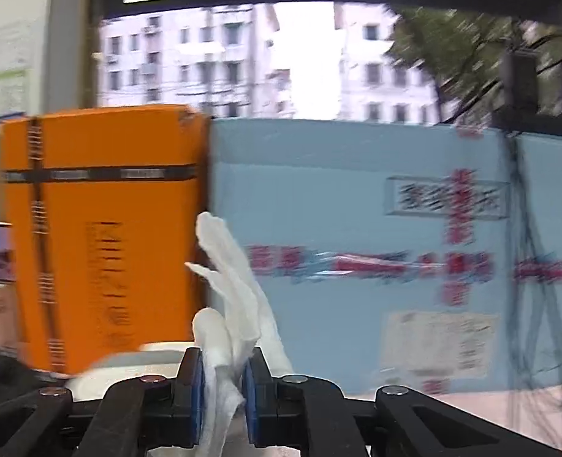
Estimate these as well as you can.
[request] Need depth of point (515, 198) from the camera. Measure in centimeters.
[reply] 44.4 cm
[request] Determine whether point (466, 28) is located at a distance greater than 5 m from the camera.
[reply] nope
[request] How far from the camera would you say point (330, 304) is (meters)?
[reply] 0.464 m
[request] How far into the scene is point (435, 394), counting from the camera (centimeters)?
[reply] 47.3 cm
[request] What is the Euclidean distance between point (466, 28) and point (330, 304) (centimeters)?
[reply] 378.4 cm
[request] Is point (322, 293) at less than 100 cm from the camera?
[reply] yep
